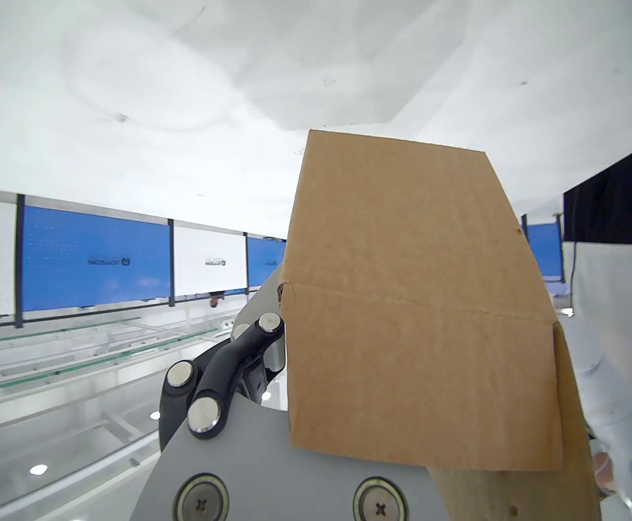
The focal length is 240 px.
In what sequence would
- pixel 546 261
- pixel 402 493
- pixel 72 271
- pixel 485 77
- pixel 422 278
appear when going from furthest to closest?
pixel 546 261
pixel 72 271
pixel 485 77
pixel 422 278
pixel 402 493

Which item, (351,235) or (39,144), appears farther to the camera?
(39,144)

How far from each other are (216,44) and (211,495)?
15.3 centimetres

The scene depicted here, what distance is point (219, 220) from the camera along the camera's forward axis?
46.5cm

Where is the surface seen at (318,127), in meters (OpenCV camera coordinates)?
(0.013, -0.090, 0.164)

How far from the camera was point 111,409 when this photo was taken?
3516 millimetres

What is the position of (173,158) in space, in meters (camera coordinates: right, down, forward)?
(-0.109, -0.084, 0.203)

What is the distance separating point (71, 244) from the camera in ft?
6.85

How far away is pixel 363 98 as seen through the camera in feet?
0.44

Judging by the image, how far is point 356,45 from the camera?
100mm

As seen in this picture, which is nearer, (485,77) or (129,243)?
(485,77)

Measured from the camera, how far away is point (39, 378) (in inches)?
118.72

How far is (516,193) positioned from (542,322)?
14.79 inches

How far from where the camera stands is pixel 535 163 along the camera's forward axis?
8.62 inches

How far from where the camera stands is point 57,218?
2.00m

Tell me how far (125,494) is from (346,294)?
184.59 inches

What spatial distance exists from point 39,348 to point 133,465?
2166 mm

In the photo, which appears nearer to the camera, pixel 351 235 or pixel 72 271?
pixel 351 235

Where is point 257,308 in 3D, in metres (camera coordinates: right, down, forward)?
(-0.018, 0.022, 0.097)

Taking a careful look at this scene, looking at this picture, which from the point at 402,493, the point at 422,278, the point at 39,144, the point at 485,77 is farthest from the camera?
the point at 39,144

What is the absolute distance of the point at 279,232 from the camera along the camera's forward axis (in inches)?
25.04

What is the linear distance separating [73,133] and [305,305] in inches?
8.05

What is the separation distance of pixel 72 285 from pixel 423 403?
291.1 centimetres
